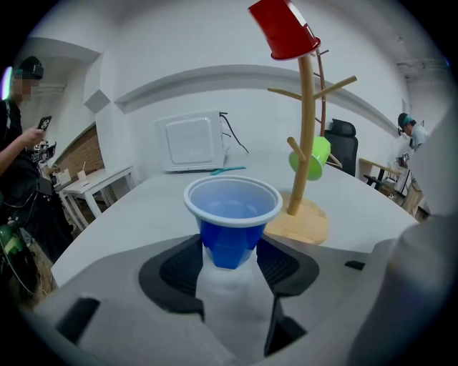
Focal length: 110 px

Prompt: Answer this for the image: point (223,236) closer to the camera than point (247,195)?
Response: Yes.

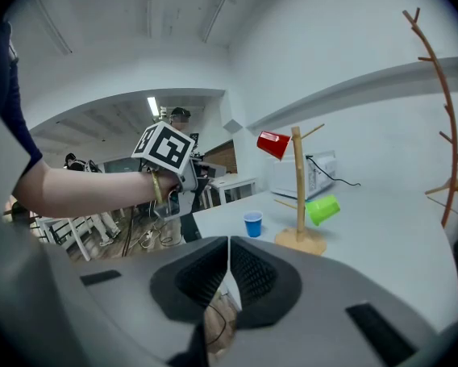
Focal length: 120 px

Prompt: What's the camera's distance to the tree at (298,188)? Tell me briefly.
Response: Depth: 296 mm.

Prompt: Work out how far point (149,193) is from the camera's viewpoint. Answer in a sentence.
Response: It's roughly 193 mm from the lens.

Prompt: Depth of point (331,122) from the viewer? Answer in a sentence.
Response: The depth is 770 mm.

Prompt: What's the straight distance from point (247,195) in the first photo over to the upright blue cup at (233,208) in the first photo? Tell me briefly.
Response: About 19 mm, straight-line.

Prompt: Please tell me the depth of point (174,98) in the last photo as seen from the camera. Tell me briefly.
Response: Around 3072 mm.

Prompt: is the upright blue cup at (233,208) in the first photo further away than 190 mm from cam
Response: No.

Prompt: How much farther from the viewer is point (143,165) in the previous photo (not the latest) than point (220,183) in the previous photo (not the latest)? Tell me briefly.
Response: Just about 974 mm.

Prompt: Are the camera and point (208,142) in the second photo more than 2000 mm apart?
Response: Yes.

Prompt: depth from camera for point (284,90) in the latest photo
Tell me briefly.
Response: Around 936 mm.

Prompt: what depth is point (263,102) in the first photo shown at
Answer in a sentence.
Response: The camera is 824 mm from point (263,102) in the first photo shown.

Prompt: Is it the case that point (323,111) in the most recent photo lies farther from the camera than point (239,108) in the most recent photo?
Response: No.

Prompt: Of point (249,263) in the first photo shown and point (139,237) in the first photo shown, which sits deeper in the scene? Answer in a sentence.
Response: It would be point (139,237) in the first photo shown.

